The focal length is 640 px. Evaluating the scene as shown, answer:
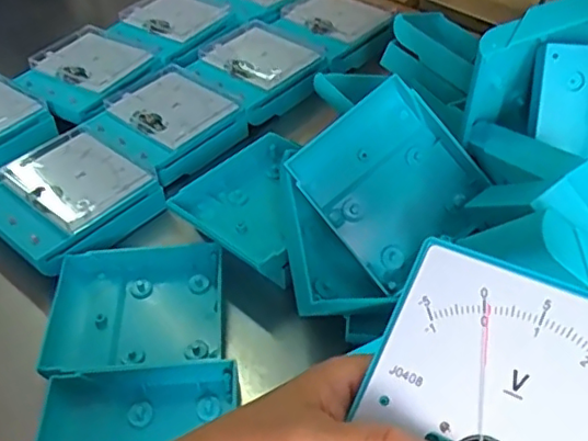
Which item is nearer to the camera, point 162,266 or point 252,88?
point 162,266

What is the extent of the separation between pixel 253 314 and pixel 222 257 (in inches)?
1.94

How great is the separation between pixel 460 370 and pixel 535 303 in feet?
0.115

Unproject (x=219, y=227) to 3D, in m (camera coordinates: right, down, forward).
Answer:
(-0.057, 0.005, 0.483)

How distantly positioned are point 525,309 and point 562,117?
206 mm

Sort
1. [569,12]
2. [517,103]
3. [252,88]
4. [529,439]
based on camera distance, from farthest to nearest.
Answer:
[252,88] → [517,103] → [569,12] → [529,439]

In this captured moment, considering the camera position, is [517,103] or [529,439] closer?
[529,439]

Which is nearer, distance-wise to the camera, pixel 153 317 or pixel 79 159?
pixel 153 317

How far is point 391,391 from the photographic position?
0.227 meters

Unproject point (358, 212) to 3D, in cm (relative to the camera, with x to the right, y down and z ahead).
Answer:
(4.5, -0.6, 44.1)

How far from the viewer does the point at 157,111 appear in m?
0.567

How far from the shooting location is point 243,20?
2.289 feet

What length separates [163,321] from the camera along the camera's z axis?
445 millimetres

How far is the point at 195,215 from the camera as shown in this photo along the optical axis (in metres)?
0.482

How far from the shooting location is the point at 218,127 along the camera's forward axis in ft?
1.823

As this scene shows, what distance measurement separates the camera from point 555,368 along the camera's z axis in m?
0.213

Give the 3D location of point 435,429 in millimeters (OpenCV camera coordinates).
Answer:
(49, 72, 219)

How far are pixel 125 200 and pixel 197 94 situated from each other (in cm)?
14.1

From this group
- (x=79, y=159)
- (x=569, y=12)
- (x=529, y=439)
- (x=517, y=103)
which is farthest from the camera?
(x=79, y=159)

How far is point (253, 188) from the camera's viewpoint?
1.667 feet

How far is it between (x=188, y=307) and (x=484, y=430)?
0.274 meters

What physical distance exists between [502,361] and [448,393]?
0.070ft

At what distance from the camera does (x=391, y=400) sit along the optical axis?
0.742 ft
